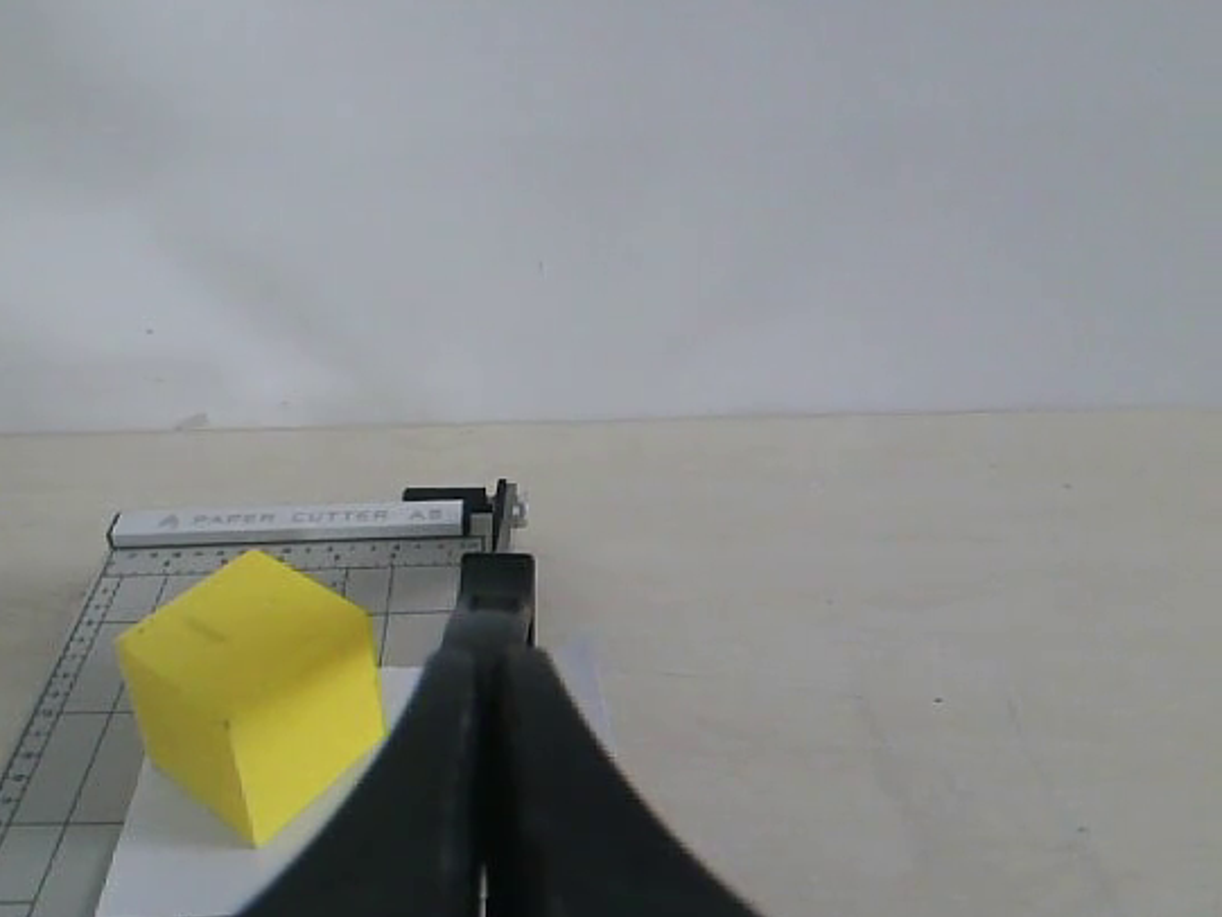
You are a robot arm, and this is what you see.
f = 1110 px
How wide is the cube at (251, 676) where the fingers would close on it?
About 92 millimeters.

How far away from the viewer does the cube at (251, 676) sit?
About 357 millimeters.

